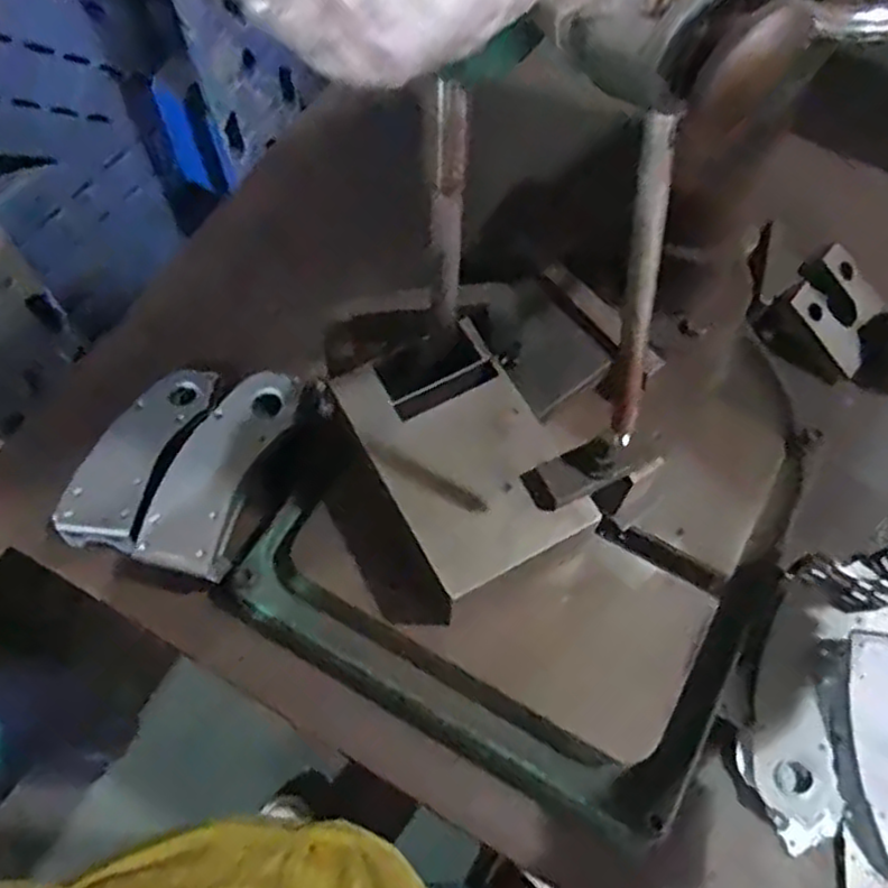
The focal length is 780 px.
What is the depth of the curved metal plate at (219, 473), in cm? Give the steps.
Opposite edges: (265, 371), (175, 571)
Real size: about 17.4 cm
Size in pixels = sqrt((265 - 175)^2 + (571 - 371)^2) = 219 px
Depth = focal length * real size / size in pixels = 780 * 17.4 / 219 = 62.0 cm
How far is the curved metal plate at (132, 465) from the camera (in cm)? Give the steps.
Opposite edges: (179, 371), (83, 546)
Real size: about 17.2 cm
Size in pixels = sqrt((179 - 83)^2 + (546 - 371)^2) = 200 px
Depth = focal length * real size / size in pixels = 780 * 17.2 / 200 = 67.1 cm
